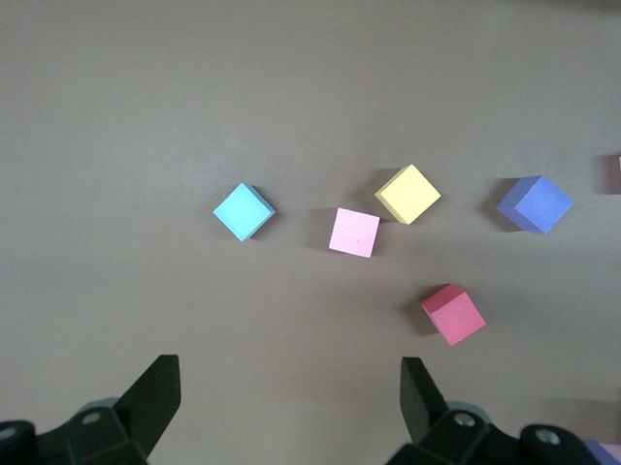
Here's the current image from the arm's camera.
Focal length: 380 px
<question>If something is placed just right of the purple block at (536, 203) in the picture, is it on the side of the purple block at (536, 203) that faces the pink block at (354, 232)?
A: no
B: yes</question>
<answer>A: no</answer>
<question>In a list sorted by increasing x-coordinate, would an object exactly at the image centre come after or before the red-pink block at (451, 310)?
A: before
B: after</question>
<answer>A: before</answer>
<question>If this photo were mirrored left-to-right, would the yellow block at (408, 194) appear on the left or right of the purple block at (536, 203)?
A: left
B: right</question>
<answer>B: right</answer>
